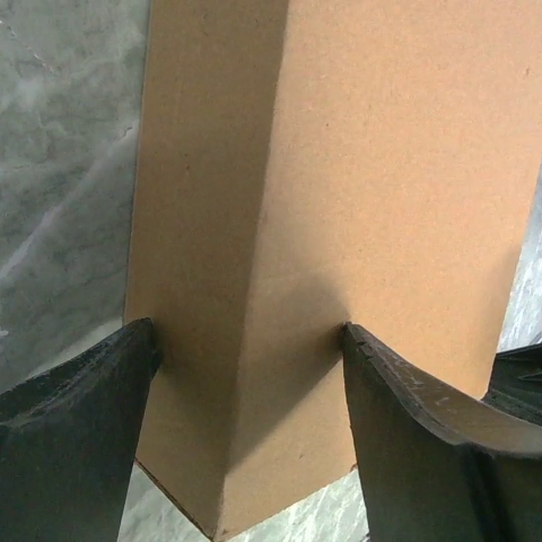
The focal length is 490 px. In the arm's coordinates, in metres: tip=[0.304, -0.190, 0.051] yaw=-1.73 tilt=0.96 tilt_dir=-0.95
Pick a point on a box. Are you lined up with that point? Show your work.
Box: at (390, 169)
Going straight down, the gripper lands at: (247, 331)
Gap right in the picture ≈ 0.035 m
Gap up in the picture ≈ 0.048 m
Picture right, in the arm's axes = (cos(yaw), sin(yaw)) = (cos(-1.73), sin(-1.73)) = (-0.159, -0.987)
Picture up, in the arm's axes = (-sin(yaw), cos(yaw)) = (0.987, -0.159)
Move = gap right * picture right + gap up * picture up = 0.035 * (-0.159, -0.987) + 0.048 * (0.987, -0.159) = (0.042, -0.042) m
Goal = tip + move = (0.304, -0.190) + (0.042, -0.042) = (0.346, -0.232) m
Length of the move = sqrt(0.042^2 + (-0.042)^2) = 0.059 m
Lined up (within 0.02 m)? 0.059 >= 0.02, so no
